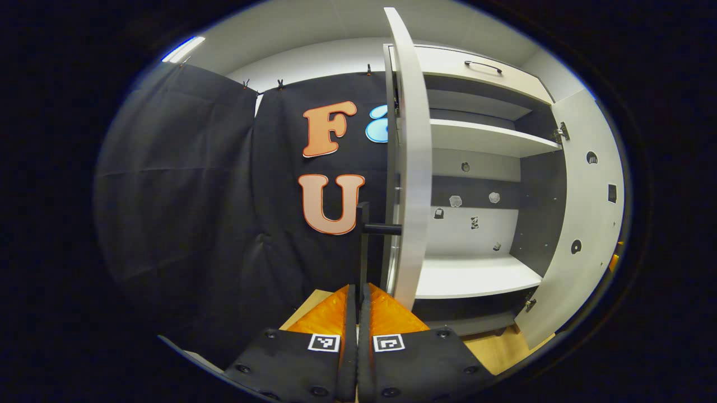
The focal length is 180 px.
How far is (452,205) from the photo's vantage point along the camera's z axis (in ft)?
1.919

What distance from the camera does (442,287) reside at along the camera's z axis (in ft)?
1.177

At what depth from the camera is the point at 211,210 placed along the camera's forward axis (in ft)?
1.796

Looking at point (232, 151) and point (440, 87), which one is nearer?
point (440, 87)

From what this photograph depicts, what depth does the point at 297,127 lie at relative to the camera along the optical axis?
30.87 inches

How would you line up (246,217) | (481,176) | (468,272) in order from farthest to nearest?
(246,217)
(481,176)
(468,272)

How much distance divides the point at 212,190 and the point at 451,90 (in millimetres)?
934

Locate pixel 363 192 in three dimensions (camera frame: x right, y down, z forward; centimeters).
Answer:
(3.1, -6.1, 78.3)

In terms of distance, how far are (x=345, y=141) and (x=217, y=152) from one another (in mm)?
586

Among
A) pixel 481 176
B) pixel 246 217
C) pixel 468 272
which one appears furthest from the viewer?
pixel 246 217

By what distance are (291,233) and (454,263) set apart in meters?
0.756

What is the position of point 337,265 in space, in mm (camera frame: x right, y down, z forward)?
(-99, 355, 872)

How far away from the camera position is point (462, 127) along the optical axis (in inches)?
11.50

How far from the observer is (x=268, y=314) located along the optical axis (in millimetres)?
661

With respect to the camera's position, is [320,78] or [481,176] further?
[320,78]

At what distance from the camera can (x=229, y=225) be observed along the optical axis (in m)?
0.629

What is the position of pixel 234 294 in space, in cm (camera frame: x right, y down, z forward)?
(-53.7, 45.0, 55.2)

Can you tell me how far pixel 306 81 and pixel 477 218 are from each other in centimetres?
122.2

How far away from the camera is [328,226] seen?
2.733ft

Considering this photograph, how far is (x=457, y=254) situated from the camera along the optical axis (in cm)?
61.5

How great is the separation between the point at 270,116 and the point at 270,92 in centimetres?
27.5

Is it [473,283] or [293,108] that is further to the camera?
[293,108]

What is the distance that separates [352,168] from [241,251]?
0.659 meters
